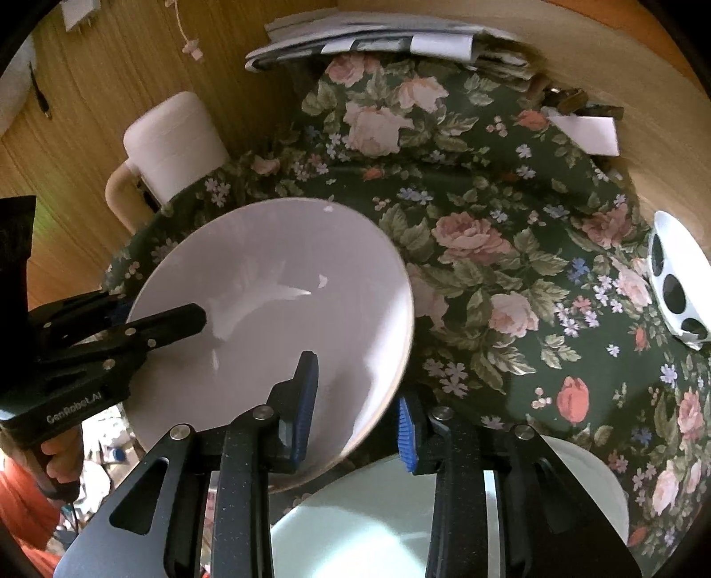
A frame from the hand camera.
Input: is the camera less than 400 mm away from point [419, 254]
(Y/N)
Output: Y
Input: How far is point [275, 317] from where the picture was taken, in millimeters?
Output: 165 mm
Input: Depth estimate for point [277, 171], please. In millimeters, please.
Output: 254 mm
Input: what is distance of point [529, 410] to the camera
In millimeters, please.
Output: 119 mm
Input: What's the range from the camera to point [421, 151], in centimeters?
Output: 19.5 cm
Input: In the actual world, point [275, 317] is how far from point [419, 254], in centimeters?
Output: 10.8 cm
